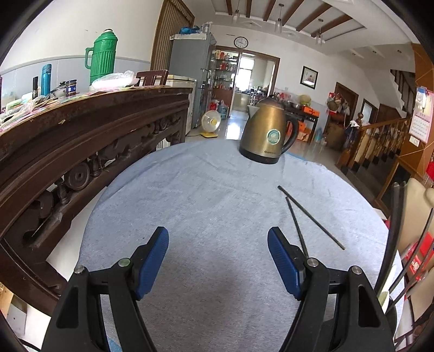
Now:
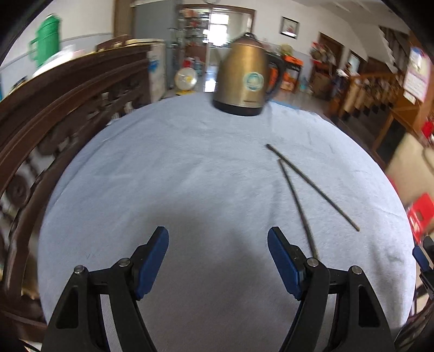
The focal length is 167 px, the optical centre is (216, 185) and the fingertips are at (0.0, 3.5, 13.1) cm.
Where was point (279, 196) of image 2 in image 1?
[284, 220]
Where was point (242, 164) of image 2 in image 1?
[260, 197]
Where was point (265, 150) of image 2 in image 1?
[277, 190]
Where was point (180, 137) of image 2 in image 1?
[216, 173]
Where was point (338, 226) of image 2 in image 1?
[327, 244]
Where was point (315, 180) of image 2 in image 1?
[311, 213]
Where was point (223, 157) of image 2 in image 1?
[247, 190]
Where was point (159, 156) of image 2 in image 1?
[201, 183]
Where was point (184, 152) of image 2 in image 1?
[219, 184]
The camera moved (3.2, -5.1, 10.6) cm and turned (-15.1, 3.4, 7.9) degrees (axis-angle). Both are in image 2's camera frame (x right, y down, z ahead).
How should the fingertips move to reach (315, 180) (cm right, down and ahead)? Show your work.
Same point in image 1: (311, 213)
Lens distortion: too large to triangulate
Depth by eye ~ 27.1 cm
Right of the camera ~ 18.2 cm
Down from the camera ~ -1.0 cm
Offset = (right, down, depth) - fingertips = (18.2, -1.0, 27.1) - (0.0, 3.5, 13.1) = (18.2, -4.5, 14.0) cm
Is that point where the fingertips would close? no
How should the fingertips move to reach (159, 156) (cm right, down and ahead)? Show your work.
Same point in image 1: (201, 183)
Lens distortion: too large to triangulate
Depth by eye ~ 27.6 cm
Right of the camera ~ -10.0 cm
Down from the camera ~ -5.2 cm
Offset = (right, down, depth) - fingertips = (-10.0, -5.2, 27.6) - (0.0, 3.5, 13.1) = (-10.0, -8.7, 14.5) cm
Is that point where the fingertips would close? no
